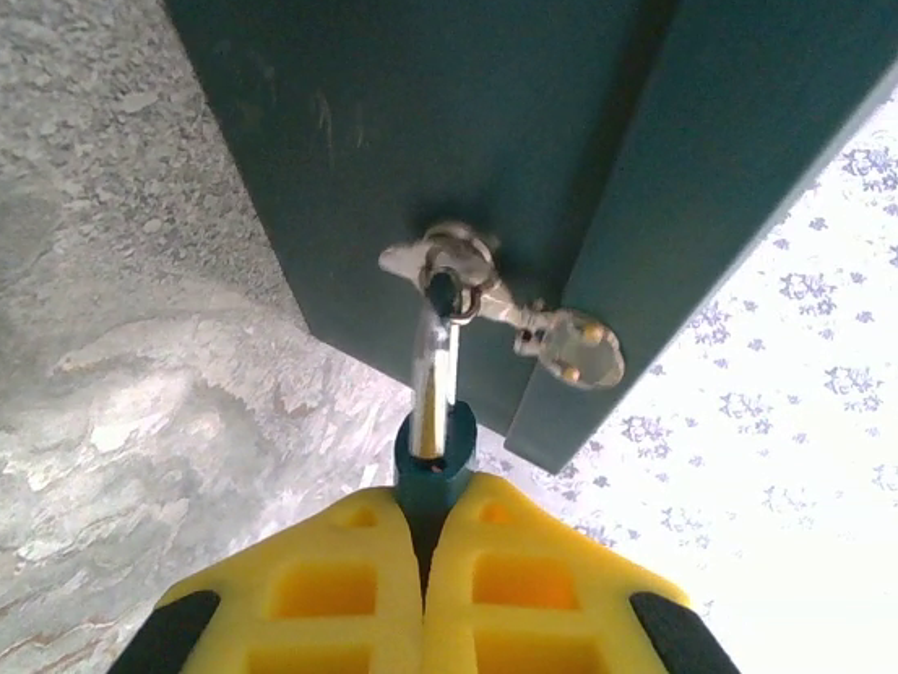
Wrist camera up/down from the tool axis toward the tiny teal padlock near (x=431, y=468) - up
